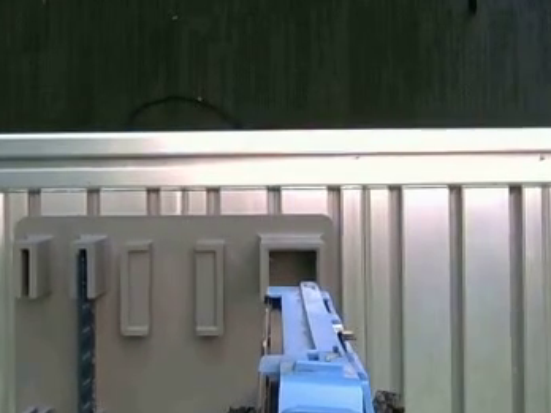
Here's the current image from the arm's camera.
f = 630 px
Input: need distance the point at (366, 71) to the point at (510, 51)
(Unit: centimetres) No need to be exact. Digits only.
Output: 27
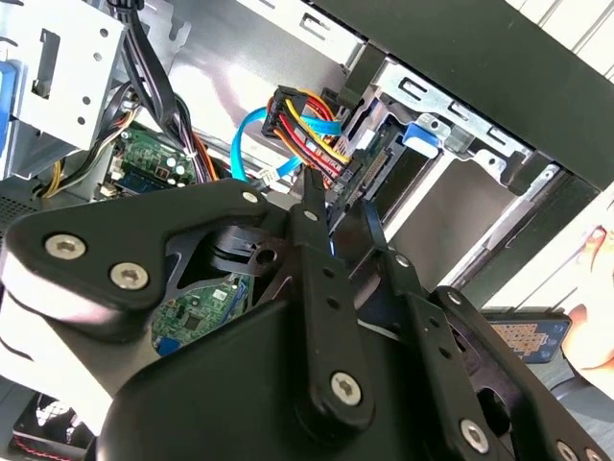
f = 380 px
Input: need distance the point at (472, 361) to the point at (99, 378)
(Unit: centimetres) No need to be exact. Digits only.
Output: 9
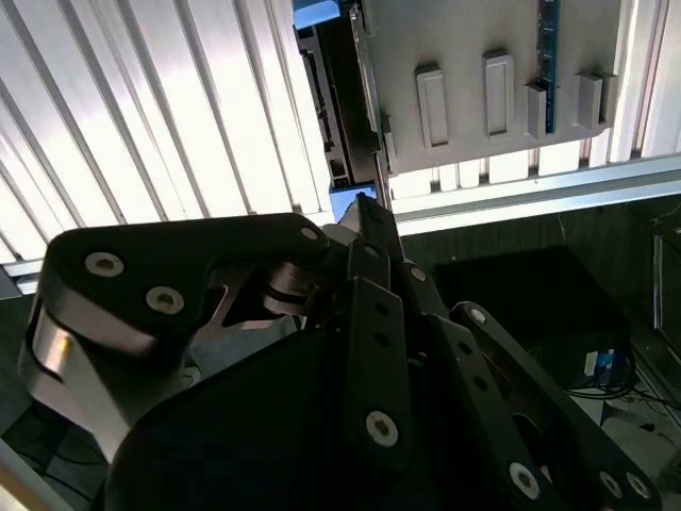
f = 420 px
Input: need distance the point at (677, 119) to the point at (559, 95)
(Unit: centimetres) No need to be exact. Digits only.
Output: 11
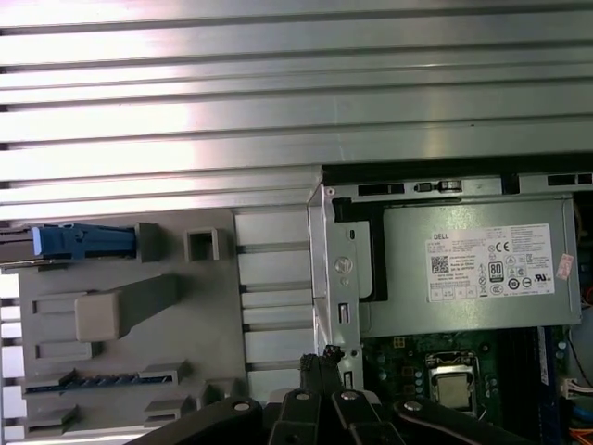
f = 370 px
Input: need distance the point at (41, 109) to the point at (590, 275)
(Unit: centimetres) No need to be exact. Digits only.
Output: 55
